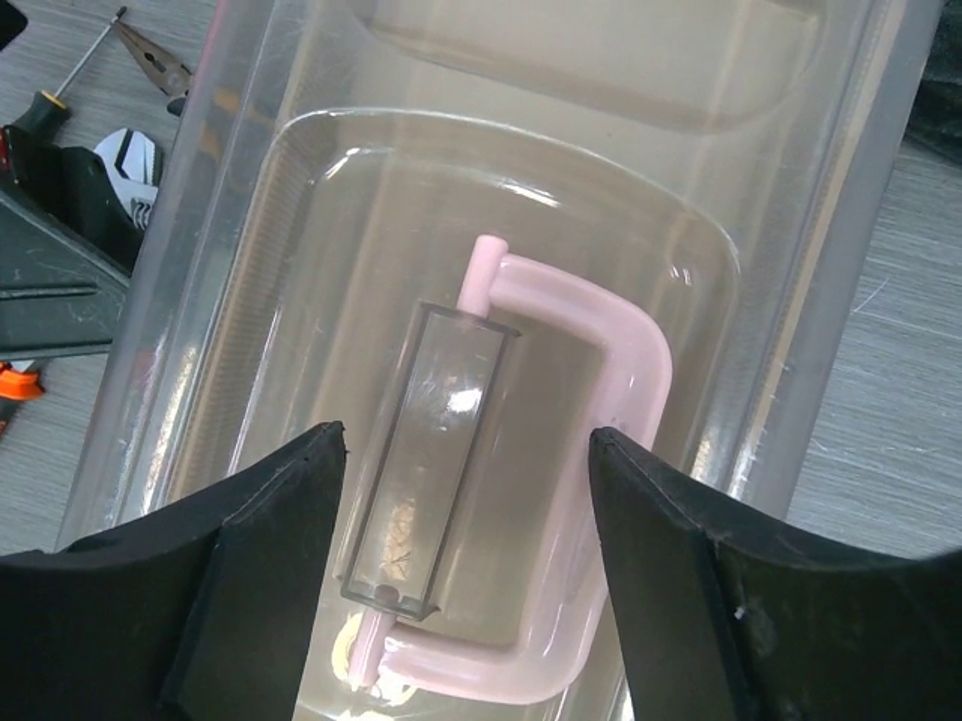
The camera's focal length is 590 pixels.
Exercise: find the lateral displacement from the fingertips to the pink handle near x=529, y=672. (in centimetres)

right 1.7

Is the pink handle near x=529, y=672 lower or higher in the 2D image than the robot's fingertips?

lower

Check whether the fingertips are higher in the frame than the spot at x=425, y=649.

yes

